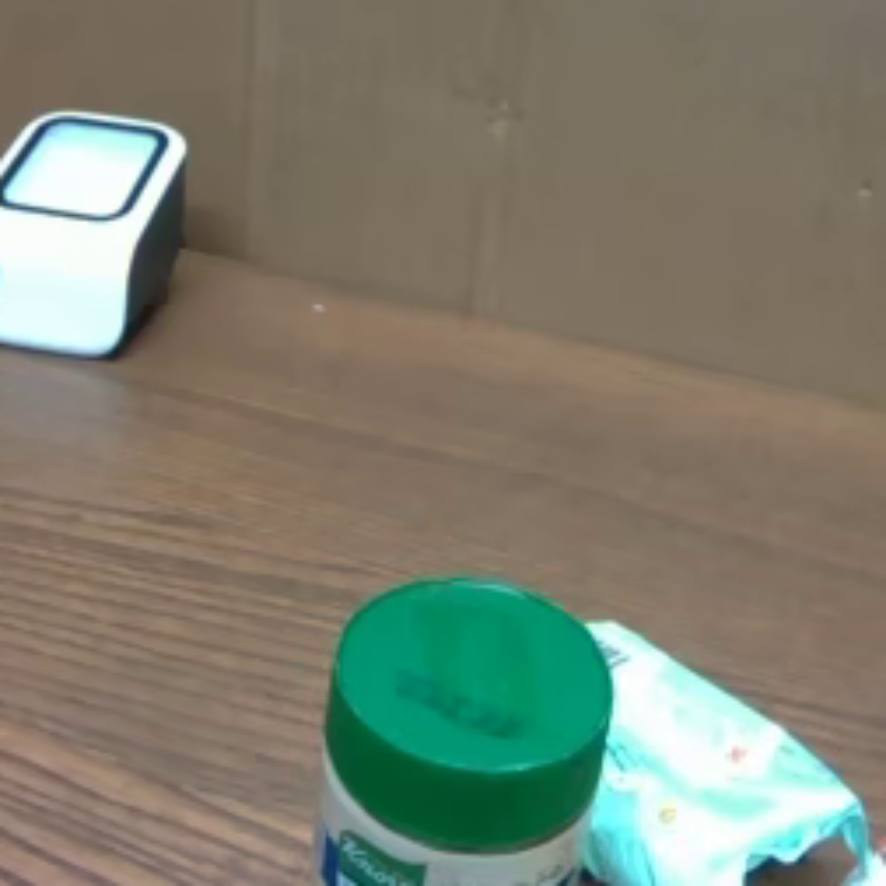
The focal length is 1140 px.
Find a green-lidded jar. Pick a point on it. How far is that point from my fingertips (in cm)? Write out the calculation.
Where the fingertips would meet: at (439, 758), depth ≈ 9.5 cm
Green-lidded jar: at (471, 691), depth ≈ 25.1 cm
Forward = object depth - fingertip depth = 25.1 - 9.5 = 15.6 cm
Right of the fingertips ≈ 0.7 cm
Down from the fingertips ≈ 4.2 cm
Distance = √(forward² + right² + down²) = √(15.6² + 0.7² + 4.2²) = 16.2 cm
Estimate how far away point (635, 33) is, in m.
0.580
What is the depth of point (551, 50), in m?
0.597
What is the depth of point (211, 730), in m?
0.345
